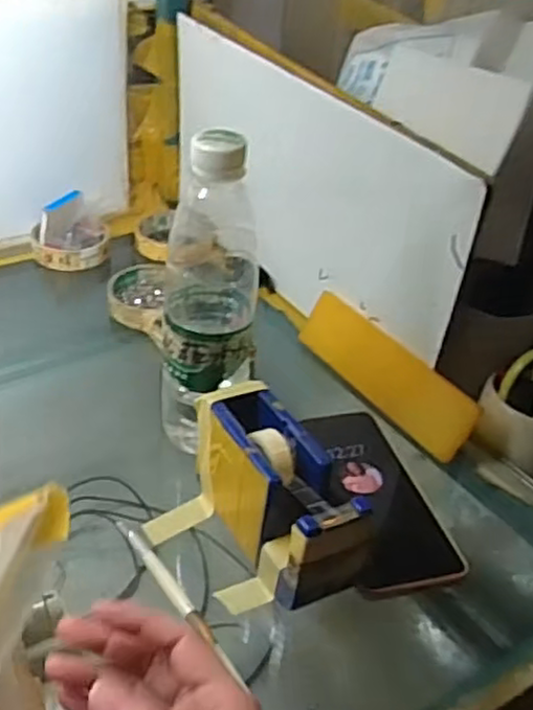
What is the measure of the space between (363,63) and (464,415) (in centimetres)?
34.3

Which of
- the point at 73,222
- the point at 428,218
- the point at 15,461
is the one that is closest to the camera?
the point at 428,218

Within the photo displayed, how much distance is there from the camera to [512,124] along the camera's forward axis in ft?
1.84

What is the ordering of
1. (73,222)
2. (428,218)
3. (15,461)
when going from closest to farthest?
(428,218)
(73,222)
(15,461)

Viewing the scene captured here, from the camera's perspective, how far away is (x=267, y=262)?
0.76 m

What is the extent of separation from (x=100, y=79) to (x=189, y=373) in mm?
466

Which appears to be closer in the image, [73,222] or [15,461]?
[73,222]

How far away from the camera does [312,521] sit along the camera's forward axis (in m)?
0.39

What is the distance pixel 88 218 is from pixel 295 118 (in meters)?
0.26

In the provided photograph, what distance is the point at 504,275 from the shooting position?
66.2 centimetres

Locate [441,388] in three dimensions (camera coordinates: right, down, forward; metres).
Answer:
(0.129, 0.030, 0.569)

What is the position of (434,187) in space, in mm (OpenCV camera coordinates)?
(112, -111, 537)

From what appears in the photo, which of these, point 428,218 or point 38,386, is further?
point 38,386

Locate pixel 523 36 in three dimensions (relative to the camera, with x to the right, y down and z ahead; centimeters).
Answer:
(18.9, -23.6, 61.0)

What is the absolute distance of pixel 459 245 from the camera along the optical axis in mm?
533

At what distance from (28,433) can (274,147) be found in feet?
1.56

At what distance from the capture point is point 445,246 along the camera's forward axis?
542 millimetres

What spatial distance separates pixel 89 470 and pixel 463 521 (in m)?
0.50

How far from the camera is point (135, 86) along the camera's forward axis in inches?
33.31

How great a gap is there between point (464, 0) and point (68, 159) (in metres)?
0.43

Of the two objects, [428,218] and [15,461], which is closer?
[428,218]

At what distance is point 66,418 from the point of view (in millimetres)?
918

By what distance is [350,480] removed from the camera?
52.4cm
